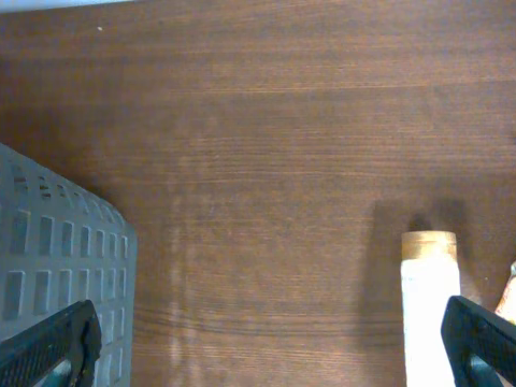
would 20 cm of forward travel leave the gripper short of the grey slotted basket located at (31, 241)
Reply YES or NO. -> NO
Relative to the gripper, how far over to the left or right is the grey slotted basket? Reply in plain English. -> 15.1 cm to the left to line up with the grey slotted basket.
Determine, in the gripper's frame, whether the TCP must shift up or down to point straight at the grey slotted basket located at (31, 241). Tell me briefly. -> Move down.
